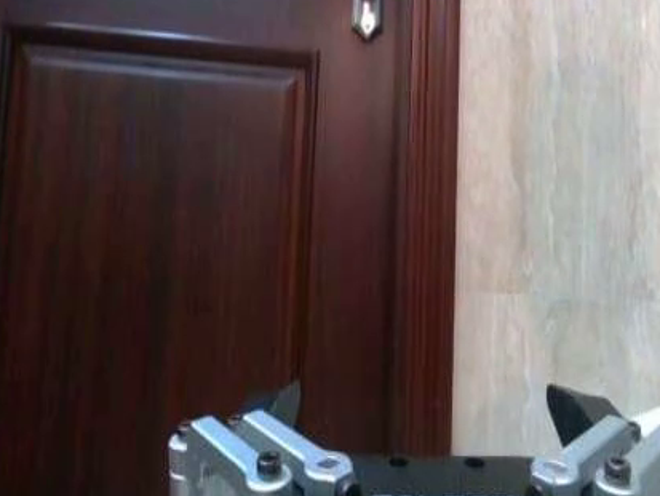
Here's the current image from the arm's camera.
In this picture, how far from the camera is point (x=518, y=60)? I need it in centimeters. 68.9 centimeters
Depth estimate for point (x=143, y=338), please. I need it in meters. 0.783 meters
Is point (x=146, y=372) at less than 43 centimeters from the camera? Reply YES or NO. NO
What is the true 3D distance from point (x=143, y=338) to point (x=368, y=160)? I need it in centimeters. 37.6 centimeters
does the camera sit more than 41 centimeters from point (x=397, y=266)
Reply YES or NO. YES
